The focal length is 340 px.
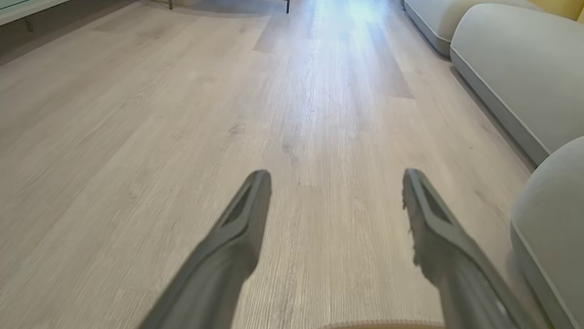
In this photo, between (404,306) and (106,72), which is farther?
(106,72)

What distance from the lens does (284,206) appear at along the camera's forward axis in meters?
0.800

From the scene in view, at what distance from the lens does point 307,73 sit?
1.413 meters

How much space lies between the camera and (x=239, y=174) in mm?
879

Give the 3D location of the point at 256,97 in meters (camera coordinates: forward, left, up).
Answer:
(1.209, 0.124, 0.241)

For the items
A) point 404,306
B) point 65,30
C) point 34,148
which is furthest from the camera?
point 65,30

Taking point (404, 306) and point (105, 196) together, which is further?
point (105, 196)

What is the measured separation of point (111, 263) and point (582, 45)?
1.396 meters

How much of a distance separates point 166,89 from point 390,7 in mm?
2185

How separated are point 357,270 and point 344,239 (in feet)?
0.259

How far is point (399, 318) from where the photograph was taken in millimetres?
589

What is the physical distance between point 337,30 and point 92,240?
169.9cm

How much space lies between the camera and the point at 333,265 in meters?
0.678

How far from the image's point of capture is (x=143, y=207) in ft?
2.565

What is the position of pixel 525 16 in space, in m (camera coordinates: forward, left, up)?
(1.193, -0.965, 0.616)

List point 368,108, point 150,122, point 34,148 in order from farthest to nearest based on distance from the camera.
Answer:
point 368,108
point 150,122
point 34,148

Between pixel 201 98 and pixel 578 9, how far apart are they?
6.113 ft

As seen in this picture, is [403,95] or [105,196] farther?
[403,95]

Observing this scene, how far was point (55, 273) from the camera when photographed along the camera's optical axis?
0.654 metres

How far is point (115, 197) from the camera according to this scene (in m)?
0.802

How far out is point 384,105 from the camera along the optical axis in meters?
1.232

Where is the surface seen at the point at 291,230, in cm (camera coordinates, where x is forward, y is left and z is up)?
(74.2, -0.1, -14.2)

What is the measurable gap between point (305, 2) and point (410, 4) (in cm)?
79.1
